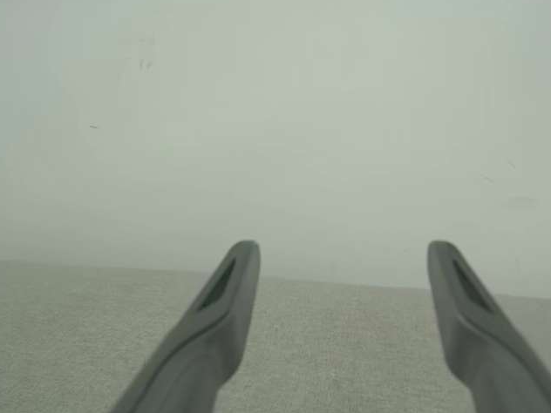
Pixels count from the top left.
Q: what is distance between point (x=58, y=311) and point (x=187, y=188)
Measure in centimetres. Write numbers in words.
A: twenty-nine centimetres
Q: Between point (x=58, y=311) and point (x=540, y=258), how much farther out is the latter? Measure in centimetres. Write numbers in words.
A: ten centimetres
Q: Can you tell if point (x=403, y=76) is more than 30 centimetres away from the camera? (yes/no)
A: yes
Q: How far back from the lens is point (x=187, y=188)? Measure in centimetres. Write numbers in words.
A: seventy centimetres
